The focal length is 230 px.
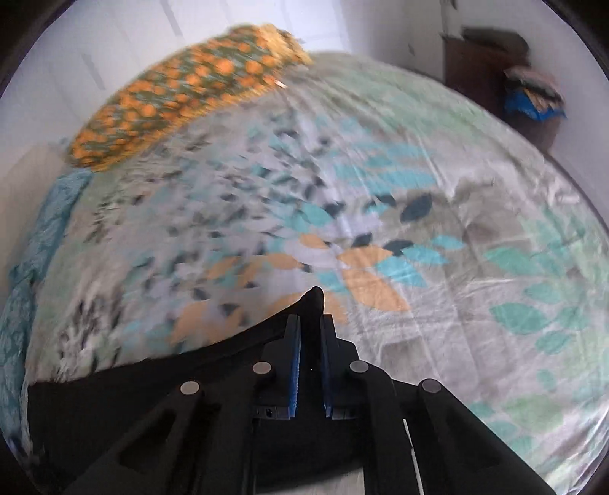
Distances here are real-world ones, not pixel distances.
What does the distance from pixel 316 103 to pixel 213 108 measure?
39.2 centimetres

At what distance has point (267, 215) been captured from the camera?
10.13 inches

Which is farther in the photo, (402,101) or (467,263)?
(402,101)

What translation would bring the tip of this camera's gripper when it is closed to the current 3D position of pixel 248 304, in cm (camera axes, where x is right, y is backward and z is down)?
(-5.5, -7.7, 0.2)

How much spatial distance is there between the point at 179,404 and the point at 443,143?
1.194 ft

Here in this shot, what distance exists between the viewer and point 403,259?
0.624 feet

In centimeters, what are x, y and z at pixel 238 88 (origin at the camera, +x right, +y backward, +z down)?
(-20.6, -53.4, -51.7)

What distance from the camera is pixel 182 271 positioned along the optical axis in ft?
0.82

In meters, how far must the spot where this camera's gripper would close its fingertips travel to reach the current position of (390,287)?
0.09

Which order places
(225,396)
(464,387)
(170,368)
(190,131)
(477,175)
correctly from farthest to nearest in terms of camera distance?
(190,131) > (477,175) > (170,368) > (464,387) > (225,396)

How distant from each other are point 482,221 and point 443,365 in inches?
5.74

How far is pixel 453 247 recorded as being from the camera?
0.18 metres

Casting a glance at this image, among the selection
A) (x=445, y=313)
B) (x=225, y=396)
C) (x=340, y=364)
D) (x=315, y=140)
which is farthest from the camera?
(x=315, y=140)

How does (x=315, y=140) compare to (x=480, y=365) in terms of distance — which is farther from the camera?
(x=315, y=140)

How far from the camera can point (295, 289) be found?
0.20m

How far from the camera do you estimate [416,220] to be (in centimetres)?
20.5

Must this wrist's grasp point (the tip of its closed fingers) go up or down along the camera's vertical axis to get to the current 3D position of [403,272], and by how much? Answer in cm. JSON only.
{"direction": "up", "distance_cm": 2.8}

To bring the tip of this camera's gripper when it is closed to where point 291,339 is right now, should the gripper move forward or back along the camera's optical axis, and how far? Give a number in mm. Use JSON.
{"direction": "back", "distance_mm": 33}

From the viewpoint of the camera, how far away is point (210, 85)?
1.661 feet

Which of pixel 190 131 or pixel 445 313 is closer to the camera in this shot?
pixel 445 313

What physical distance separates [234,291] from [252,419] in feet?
0.57

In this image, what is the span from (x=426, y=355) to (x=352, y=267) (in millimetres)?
96

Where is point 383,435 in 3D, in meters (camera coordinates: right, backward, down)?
(0.020, -0.046, 0.045)

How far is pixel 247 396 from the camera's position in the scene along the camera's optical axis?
6.1 cm

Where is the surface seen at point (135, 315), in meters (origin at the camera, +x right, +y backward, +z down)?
(-0.222, -0.236, 0.068)

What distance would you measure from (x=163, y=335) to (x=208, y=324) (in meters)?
0.06

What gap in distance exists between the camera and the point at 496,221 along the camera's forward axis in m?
0.18
